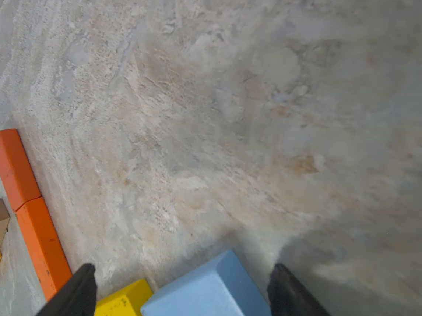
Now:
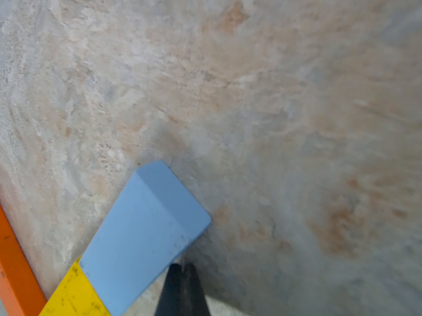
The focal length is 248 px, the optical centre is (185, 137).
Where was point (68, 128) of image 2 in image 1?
[128, 180]
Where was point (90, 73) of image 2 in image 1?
[158, 147]
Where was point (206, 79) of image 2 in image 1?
[268, 200]
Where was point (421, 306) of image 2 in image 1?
out of view
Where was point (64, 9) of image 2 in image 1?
[141, 85]
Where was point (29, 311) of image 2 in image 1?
hidden
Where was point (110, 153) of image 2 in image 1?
[166, 215]
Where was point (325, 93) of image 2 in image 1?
[371, 256]
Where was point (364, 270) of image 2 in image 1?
out of view
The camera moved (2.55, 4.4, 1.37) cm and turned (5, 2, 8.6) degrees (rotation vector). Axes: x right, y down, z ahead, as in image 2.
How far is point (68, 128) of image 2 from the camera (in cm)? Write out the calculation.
Match in image 1: (128, 180)
Lens distortion: small
Without the rotation = (128, 180) rotated by (-5, -2, -8.6) degrees = (127, 212)
Disparity in y = 212 - 128 = 84 px
Pixels from centre = 212 - 137 = 75 px
Depth = (focal length * move down - pixels from centre * move ahead) / disparity = (248 * 4.4 - 75 * 1.37) / 84 = (1091.2 - 102.75) / 84 = 988.45 / 84 = 11.8 cm
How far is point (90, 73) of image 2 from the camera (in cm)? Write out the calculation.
Match in image 1: (158, 147)
Lens distortion: small, but non-square pixels can throw off triangulation
Depth by eye ≈ 10.9 cm
